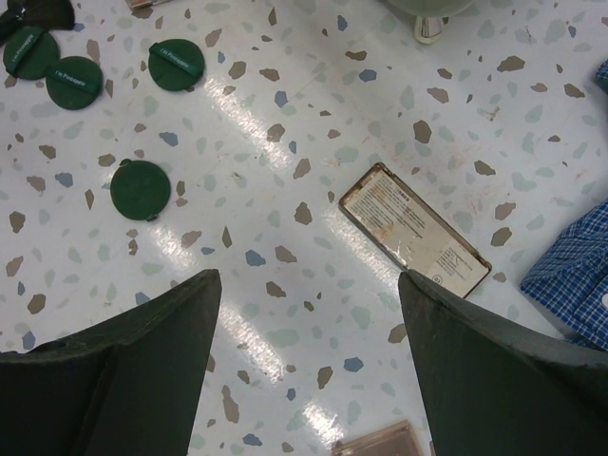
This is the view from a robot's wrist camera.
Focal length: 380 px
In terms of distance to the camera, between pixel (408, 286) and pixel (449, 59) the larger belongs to pixel (449, 59).
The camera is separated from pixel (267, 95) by 13 inches.
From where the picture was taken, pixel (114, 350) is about 3 inches away.
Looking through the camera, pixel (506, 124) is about 13 inches away.
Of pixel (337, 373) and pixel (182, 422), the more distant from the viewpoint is pixel (337, 373).
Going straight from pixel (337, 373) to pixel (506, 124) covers 10 inches.
